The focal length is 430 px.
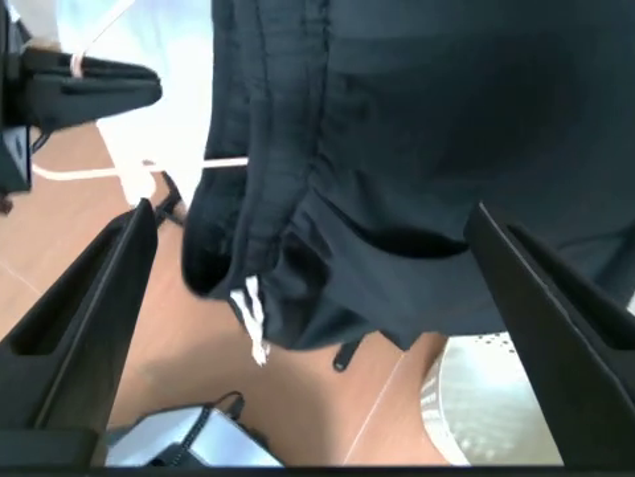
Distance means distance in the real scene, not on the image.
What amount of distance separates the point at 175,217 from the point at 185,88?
0.831 m

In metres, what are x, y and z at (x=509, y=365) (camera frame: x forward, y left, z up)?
(1.203, -0.515, -0.341)

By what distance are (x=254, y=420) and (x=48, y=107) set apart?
1063 millimetres

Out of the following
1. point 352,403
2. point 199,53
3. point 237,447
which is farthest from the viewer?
point 352,403

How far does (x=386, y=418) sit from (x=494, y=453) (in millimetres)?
270

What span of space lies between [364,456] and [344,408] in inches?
4.98

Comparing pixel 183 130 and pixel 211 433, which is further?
pixel 211 433

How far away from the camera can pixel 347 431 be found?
1.166 metres

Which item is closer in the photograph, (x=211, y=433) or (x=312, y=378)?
(x=211, y=433)

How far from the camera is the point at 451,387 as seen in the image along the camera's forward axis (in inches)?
45.89

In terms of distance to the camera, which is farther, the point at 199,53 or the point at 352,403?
the point at 352,403

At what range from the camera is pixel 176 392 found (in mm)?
1149

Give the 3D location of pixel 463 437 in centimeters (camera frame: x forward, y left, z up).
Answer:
(112.8, -37.1, -50.9)

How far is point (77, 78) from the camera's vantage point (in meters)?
0.250

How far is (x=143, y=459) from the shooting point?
0.810 m

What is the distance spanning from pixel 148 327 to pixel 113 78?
107.7cm

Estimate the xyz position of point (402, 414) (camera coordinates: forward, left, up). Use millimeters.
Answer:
(1203, -232, -482)

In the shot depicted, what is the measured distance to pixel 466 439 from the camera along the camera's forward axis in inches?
44.40

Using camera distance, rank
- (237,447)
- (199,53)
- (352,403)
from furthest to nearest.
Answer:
1. (352,403)
2. (237,447)
3. (199,53)

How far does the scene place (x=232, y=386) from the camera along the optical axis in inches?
46.33

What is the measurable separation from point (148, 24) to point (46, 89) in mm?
238

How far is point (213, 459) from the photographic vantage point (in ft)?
2.929

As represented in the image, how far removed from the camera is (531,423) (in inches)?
45.25
